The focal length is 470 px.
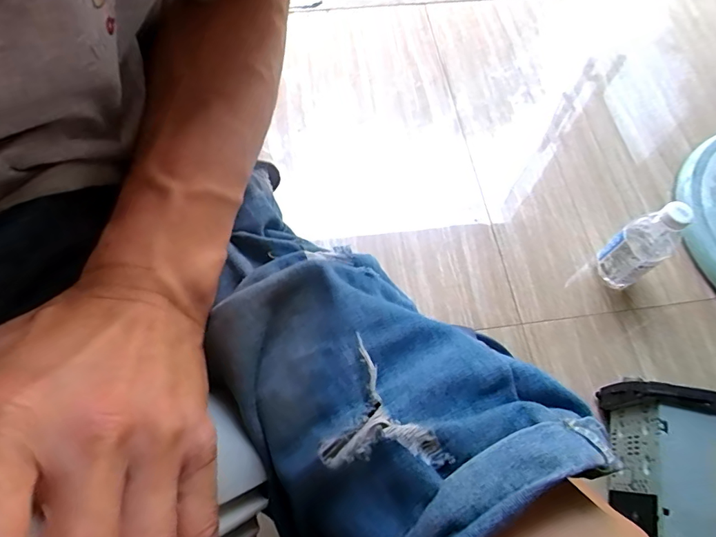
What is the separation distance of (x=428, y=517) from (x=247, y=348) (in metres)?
0.111

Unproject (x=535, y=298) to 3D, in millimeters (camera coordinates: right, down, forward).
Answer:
(249, 42, 656)

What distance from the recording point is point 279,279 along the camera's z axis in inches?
9.33

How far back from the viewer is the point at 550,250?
2.279 feet

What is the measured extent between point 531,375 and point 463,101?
2.180ft

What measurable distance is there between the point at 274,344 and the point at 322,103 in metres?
0.684

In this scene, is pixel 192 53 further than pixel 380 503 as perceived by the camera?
Yes

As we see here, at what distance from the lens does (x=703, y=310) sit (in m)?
0.645

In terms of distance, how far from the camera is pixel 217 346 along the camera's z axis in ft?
0.768

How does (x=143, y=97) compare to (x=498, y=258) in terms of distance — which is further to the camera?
(x=498, y=258)

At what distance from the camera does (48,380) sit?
15.9 cm

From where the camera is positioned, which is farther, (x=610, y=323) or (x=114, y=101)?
(x=610, y=323)

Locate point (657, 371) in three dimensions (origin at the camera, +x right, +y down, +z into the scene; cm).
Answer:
(38.6, 13.3, 60.4)

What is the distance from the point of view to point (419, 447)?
0.189 m

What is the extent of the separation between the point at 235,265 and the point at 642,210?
64.7 cm

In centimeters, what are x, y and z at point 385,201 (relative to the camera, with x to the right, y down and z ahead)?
(4.5, -10.9, 76.7)

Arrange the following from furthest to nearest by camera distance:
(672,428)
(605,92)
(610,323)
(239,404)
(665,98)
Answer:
(605,92) > (665,98) > (610,323) > (672,428) > (239,404)

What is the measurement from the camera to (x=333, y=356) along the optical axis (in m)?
0.217

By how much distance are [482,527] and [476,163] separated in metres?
0.651

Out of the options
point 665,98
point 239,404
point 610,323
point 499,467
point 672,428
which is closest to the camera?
point 499,467

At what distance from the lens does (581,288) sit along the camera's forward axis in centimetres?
65.6

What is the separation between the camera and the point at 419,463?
0.187 metres

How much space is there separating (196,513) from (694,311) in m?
0.702
